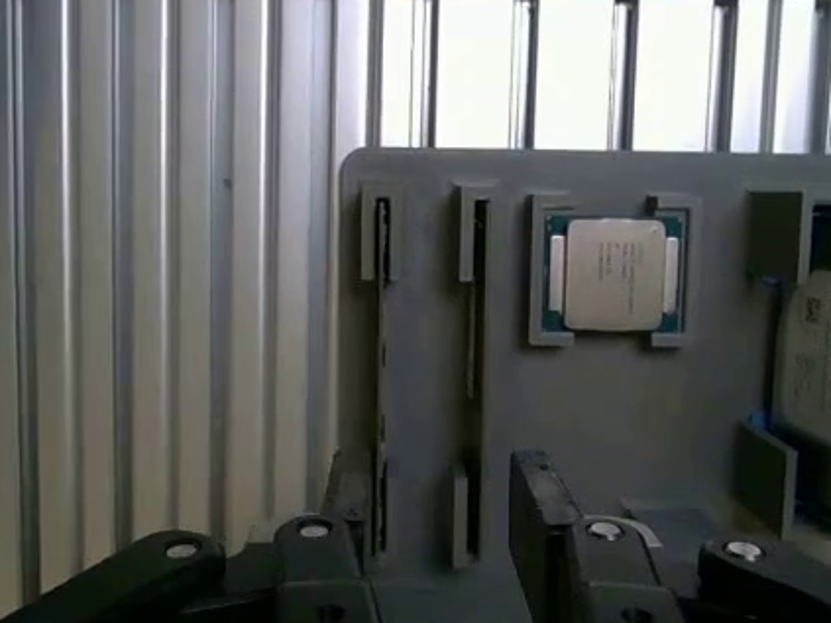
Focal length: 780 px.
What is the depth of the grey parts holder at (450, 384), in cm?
31.5
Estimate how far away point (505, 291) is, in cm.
30.5
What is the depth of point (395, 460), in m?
0.312
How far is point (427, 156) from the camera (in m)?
0.303
